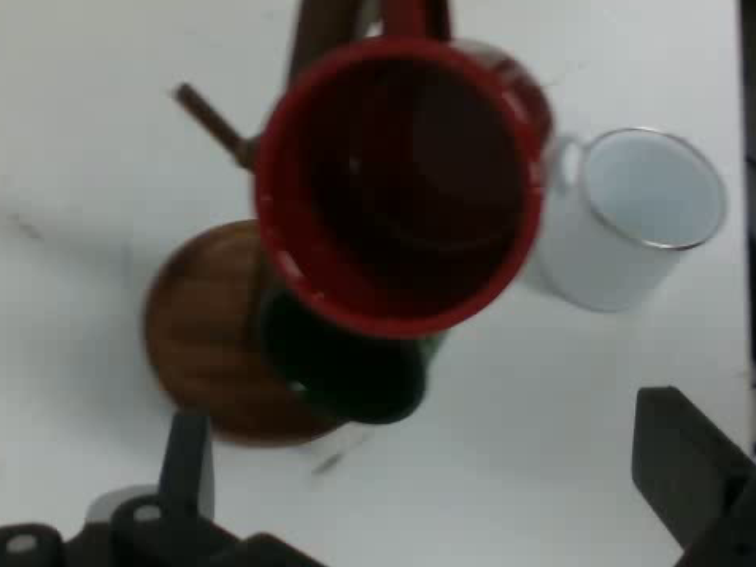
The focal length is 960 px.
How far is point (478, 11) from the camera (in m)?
0.698
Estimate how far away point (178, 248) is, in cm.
56.8
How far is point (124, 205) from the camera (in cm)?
57.9
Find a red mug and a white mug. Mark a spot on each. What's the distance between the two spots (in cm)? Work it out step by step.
Red mug: pixel (399, 175), depth ≈ 39.2 cm
White mug: pixel (644, 199), depth ≈ 57.8 cm
Difference across the image ≈ 17.3 cm
Depth difference = 57.8 - 39.2 = 18.6 cm
Straight-line distance = √(difference across the image² + depth difference²) = √(17.3² + 18.6²) = 25.4 cm
